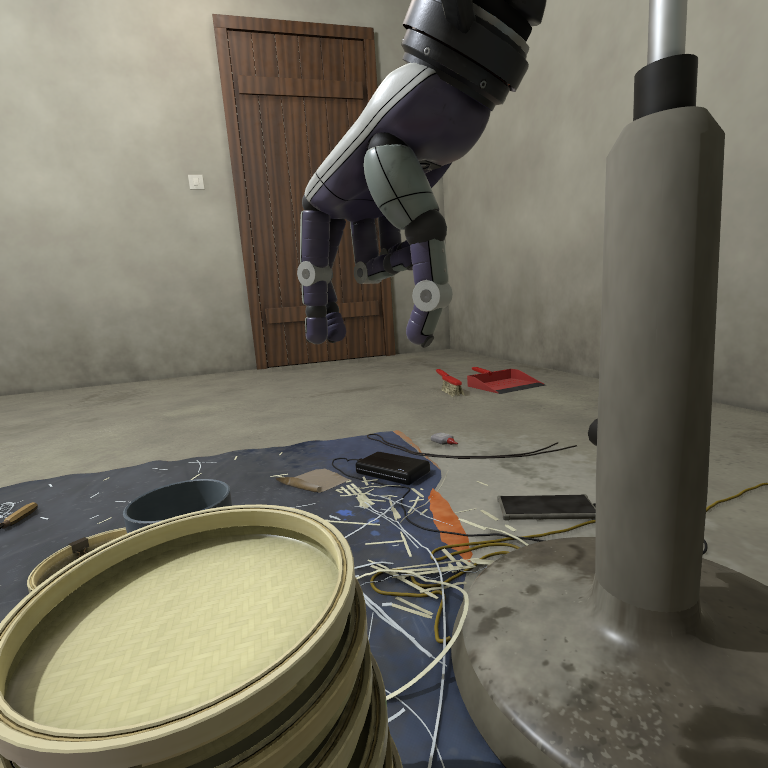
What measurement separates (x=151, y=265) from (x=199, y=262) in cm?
28.1

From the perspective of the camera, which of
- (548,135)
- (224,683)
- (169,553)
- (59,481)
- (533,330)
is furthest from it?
(533,330)

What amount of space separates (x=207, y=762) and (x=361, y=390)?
181.2cm

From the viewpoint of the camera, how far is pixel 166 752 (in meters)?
0.171

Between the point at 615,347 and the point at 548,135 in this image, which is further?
the point at 548,135

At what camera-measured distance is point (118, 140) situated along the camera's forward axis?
2.601m

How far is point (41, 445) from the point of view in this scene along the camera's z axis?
1479 mm

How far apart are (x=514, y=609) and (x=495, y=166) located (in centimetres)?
251.6

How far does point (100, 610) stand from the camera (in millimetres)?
277

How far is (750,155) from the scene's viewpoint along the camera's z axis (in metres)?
1.226

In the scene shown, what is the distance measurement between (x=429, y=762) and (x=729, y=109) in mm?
1709

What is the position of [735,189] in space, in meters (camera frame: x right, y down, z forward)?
(1.014, -0.561, 1.274)

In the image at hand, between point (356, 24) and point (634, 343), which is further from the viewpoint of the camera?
point (356, 24)

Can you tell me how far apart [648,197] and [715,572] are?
45.1cm

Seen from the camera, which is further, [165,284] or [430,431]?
[165,284]

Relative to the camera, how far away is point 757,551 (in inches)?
24.95

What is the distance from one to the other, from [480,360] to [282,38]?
2.328 meters

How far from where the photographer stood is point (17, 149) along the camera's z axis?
8.143 feet

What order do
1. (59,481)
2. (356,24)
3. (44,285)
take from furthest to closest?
(356,24) > (44,285) > (59,481)

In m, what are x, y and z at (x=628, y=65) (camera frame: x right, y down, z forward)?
(0.869, -1.132, 1.568)

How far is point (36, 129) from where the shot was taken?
249.0 centimetres

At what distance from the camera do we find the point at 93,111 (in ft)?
8.356

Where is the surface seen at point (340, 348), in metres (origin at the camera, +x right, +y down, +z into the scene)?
(-0.308, -0.251, 3.124)
